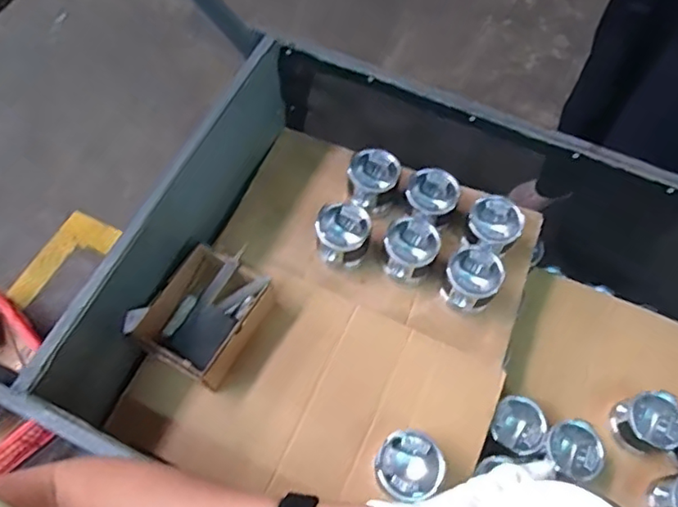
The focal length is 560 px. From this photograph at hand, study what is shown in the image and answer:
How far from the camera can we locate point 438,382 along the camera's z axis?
37.78 inches

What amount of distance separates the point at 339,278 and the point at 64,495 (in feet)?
2.509

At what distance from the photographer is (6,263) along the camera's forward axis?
172.5cm

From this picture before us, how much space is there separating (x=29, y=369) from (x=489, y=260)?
28.42 inches

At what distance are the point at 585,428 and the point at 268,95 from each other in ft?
2.673

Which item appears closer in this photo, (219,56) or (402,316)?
(402,316)

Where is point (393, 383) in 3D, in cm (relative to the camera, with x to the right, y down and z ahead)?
(9.4, 22.3, 96.3)

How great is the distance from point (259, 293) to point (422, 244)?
0.314 m

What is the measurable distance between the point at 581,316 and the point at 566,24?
4.475 feet

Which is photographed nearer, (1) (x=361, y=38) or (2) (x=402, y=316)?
(2) (x=402, y=316)

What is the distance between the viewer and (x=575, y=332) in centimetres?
115.5

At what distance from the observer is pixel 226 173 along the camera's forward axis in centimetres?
106.1

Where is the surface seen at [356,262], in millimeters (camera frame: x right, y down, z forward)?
(34, 18, 1068)

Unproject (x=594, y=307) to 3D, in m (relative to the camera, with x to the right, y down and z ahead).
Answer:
(0.534, 0.114, 1.168)

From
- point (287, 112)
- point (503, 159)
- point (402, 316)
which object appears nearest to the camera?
point (402, 316)

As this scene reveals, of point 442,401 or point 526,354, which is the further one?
point 526,354

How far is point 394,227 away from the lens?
100.8cm

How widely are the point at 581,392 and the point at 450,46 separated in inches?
52.10

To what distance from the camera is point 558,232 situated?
4.958 ft

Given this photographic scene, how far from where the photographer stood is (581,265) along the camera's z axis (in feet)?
4.825

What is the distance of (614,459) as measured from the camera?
1.033m

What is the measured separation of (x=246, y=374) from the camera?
3.171 feet

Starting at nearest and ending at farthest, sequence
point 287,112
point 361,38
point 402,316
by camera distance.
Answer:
point 402,316 → point 287,112 → point 361,38
